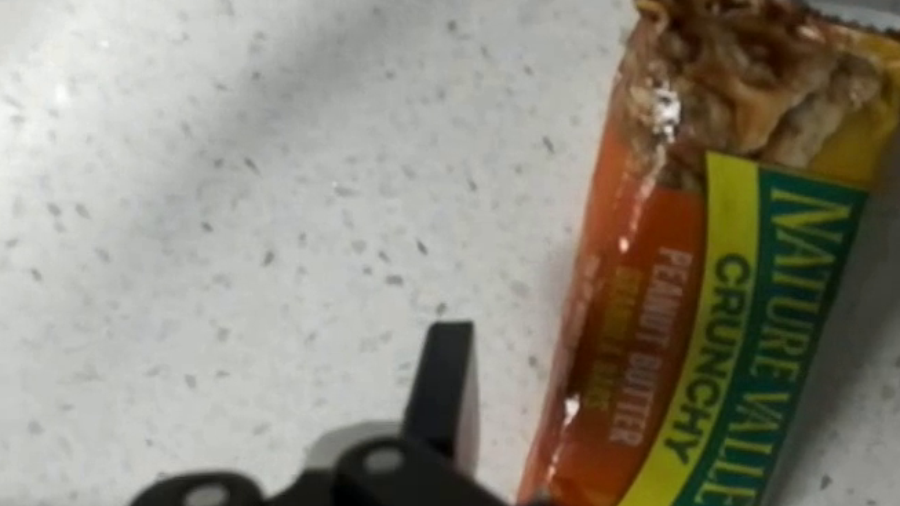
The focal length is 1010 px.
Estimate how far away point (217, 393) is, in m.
0.195
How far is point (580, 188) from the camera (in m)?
0.178
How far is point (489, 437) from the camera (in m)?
0.194
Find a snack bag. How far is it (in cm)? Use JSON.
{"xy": [761, 93], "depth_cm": 14.6}
